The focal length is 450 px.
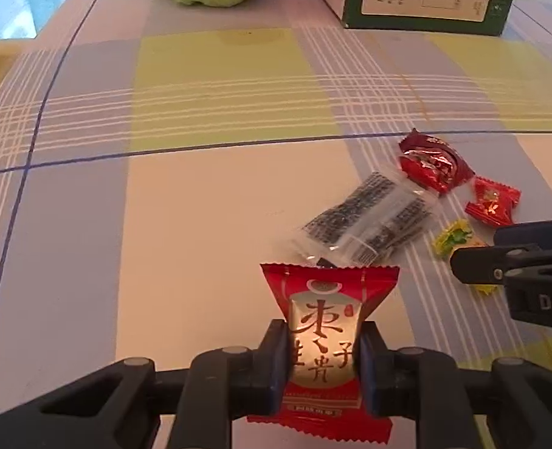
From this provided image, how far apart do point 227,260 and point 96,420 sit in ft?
0.571

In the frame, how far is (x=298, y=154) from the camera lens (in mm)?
300

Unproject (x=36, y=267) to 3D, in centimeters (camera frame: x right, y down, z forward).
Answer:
(-13.7, 2.4, 23.3)

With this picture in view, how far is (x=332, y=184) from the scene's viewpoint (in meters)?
0.283

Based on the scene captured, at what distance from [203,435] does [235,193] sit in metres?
0.214

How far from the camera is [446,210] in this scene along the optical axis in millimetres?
273

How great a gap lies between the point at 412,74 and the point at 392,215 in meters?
0.198

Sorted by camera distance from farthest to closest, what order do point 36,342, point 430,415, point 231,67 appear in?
point 231,67 → point 36,342 → point 430,415

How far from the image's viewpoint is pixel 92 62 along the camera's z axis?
372mm

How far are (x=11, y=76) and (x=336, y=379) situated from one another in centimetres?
39.4

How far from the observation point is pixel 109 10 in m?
0.451

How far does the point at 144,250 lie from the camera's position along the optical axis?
24.5 cm

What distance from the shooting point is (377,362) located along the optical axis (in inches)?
4.29

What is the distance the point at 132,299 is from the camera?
8.85 inches

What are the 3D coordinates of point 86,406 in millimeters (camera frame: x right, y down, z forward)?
(-40, 37, 82)

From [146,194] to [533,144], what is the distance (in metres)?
0.296

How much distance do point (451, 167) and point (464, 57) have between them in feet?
0.653

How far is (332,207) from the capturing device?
0.270 meters

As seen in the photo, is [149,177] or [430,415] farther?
[149,177]

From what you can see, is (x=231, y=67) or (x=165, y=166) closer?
(x=165, y=166)

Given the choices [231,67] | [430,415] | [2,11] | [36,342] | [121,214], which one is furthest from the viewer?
[2,11]

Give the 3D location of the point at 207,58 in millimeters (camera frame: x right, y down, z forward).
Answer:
(-62, -144, 377)

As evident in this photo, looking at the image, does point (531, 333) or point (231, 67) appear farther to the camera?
point (231, 67)
